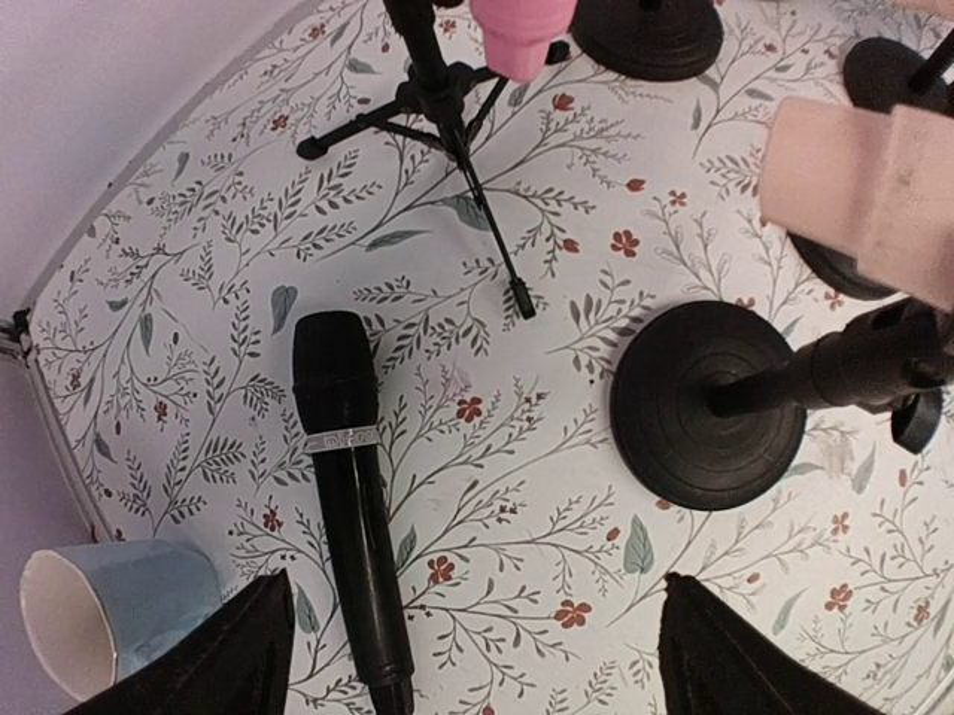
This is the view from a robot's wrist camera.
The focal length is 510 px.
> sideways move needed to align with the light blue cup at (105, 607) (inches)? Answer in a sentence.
My estimate is 6.6 in left.
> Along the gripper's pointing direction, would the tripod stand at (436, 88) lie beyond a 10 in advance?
No.
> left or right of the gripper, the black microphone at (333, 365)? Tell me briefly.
Should be left.
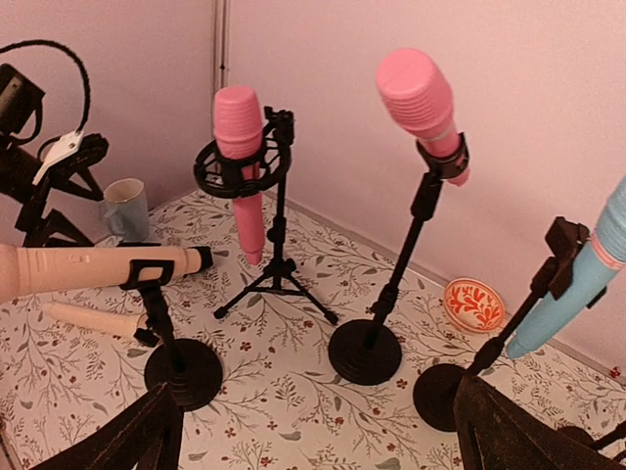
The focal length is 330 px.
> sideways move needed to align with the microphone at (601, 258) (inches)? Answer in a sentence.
My estimate is 7.6 in right.
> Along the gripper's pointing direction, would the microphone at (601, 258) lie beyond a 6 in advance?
No.
